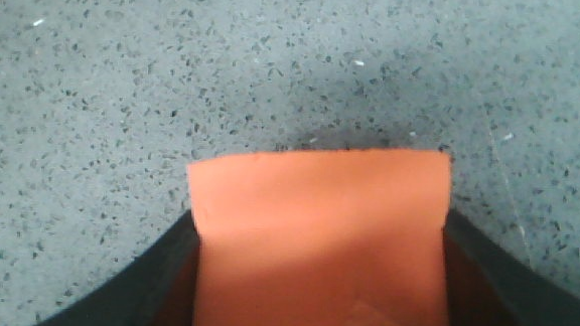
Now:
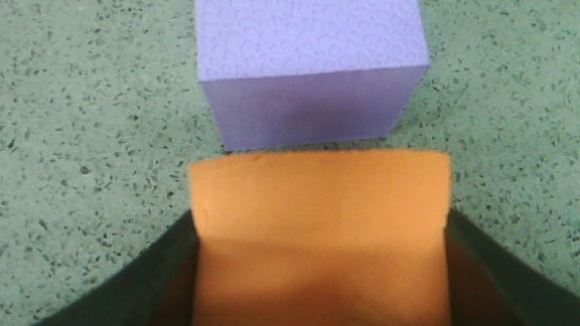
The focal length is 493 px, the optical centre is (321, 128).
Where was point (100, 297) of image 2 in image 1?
on the gripper
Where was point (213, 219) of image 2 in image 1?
moved
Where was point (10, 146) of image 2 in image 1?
out of view
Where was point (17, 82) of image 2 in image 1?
out of view
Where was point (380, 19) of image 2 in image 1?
out of view
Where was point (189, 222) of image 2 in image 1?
on the gripper
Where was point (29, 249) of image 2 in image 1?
out of view
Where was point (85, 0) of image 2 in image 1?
out of view
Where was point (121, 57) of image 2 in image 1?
out of view
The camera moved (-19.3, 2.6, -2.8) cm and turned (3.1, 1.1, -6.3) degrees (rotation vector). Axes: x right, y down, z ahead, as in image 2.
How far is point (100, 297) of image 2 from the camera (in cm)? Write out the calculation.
In image 1: it moves with the camera, so can't triangulate
Depth by eye ≈ 7.9 cm
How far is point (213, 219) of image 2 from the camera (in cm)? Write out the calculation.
In image 1: it moved, so can't triangulate
Depth by eye ≈ 10.3 cm
